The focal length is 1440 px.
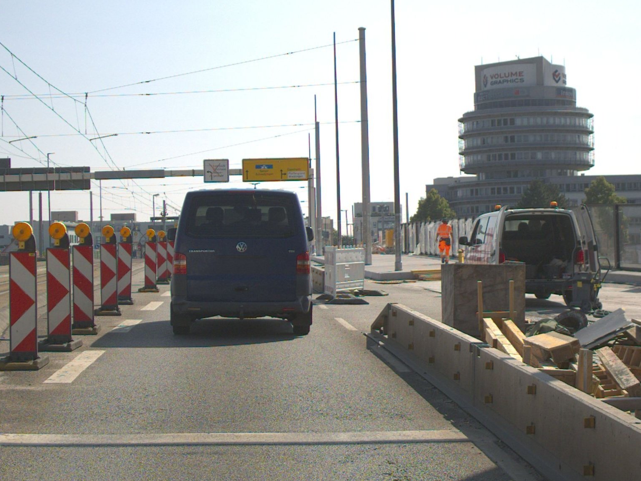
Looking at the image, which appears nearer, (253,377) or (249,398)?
(249,398)

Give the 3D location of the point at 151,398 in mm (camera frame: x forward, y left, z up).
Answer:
(12383, 1455, -1349)

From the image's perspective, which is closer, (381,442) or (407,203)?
(381,442)

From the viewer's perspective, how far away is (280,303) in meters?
18.1

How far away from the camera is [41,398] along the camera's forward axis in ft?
40.2

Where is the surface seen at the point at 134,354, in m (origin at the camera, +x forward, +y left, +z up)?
(16.30, 2.12, -1.29)

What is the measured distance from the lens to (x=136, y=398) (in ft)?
40.1

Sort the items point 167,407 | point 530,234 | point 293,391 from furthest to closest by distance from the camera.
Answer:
point 530,234 → point 293,391 → point 167,407

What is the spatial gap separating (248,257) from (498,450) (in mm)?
8707

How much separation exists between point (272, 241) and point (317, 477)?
9511 millimetres

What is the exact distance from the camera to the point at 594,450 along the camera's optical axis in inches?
307

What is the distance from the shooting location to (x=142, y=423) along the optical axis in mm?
10917

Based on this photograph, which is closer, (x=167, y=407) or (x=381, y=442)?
(x=381, y=442)

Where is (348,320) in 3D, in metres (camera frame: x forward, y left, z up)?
(22.49, -0.44, -1.24)

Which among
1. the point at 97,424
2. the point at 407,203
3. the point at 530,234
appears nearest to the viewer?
the point at 97,424

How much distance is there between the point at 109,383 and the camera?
1361 centimetres

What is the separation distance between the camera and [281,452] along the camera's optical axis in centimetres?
947

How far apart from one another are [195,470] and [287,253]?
363 inches

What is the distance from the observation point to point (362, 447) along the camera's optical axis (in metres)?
9.74

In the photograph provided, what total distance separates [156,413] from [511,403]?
9.43 feet

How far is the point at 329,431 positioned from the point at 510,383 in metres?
1.37

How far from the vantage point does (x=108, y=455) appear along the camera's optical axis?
9340mm

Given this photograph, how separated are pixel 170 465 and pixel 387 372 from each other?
559 centimetres
